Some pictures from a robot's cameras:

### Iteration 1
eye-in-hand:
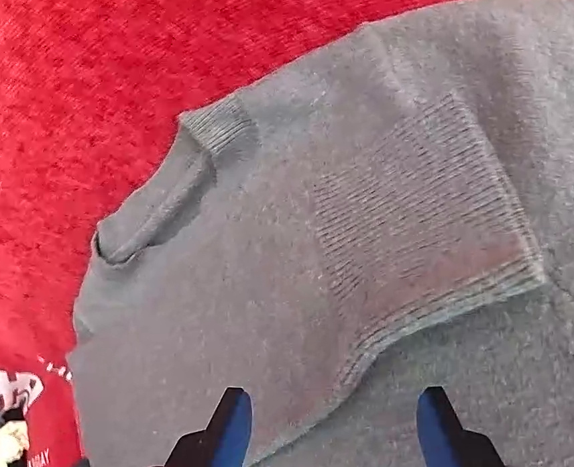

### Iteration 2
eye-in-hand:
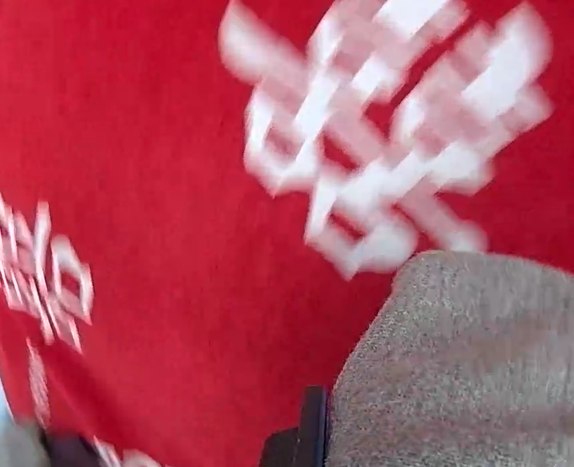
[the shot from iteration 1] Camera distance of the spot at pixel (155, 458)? about 23.6 centimetres

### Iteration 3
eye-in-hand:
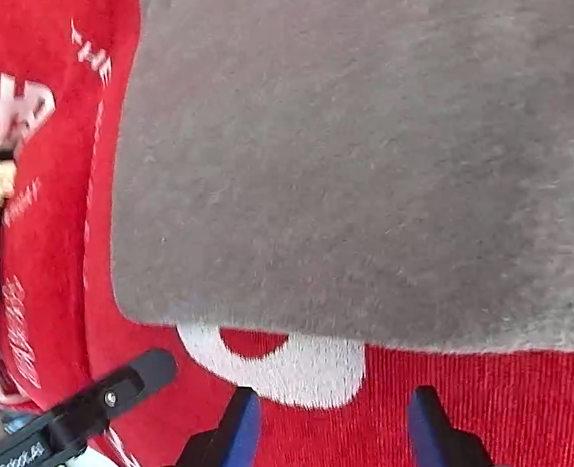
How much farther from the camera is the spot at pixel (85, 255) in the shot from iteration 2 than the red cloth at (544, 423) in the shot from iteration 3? 30.8 centimetres
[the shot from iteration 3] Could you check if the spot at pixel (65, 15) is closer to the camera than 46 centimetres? yes
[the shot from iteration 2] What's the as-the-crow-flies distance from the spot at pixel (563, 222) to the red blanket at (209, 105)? about 25.8 centimetres
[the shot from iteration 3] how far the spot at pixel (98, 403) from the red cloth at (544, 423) about 16.2 centimetres
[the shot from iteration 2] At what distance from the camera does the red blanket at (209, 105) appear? about 28.9 centimetres
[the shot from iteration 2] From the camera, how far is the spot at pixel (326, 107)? about 25.7 centimetres
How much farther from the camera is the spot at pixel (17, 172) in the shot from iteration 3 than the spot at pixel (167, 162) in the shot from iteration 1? 35.9 centimetres
